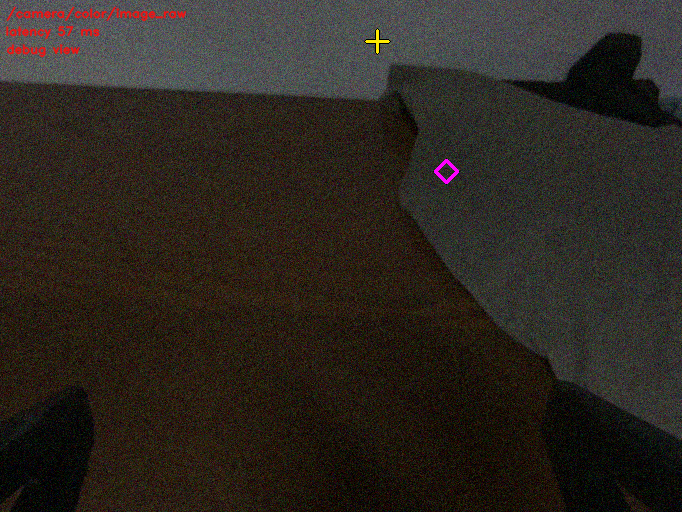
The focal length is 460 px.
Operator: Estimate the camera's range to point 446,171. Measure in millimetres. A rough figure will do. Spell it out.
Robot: Four hundred fifteen millimetres
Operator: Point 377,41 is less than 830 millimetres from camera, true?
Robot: Yes
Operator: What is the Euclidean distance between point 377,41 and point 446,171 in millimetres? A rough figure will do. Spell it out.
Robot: Two hundred four millimetres
